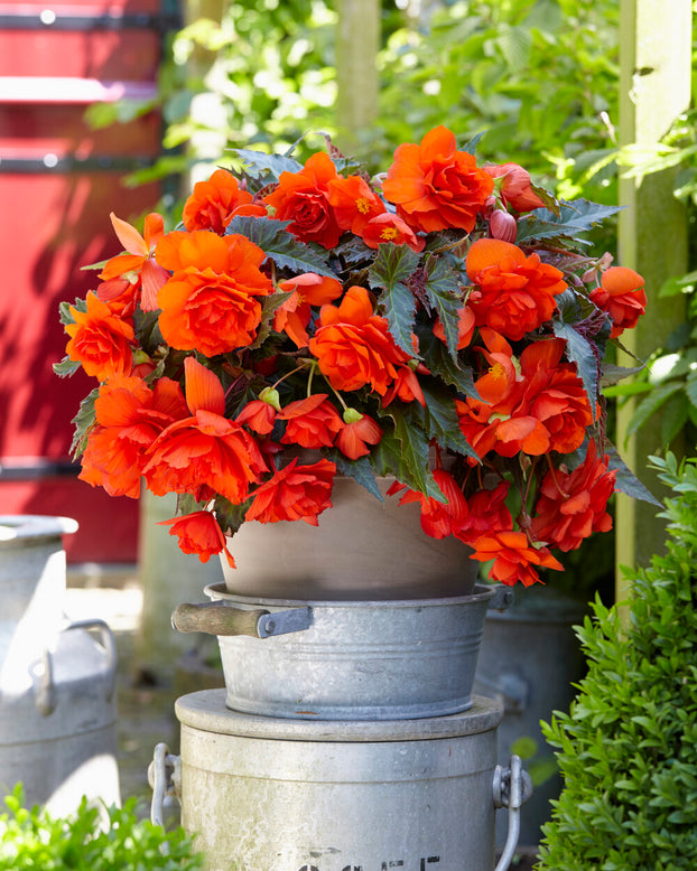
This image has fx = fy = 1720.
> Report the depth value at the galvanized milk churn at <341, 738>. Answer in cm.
The depth is 155.0 centimetres.
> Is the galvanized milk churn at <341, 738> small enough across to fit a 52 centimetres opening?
Yes
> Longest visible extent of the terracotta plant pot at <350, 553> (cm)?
My estimate is 23.1 centimetres.
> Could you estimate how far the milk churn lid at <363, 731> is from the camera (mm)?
The camera is 1549 millimetres from the milk churn lid at <363, 731>.
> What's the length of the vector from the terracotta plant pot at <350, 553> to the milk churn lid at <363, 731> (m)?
Around 0.163 metres.
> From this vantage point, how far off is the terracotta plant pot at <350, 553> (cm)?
158.9 centimetres, roughly.
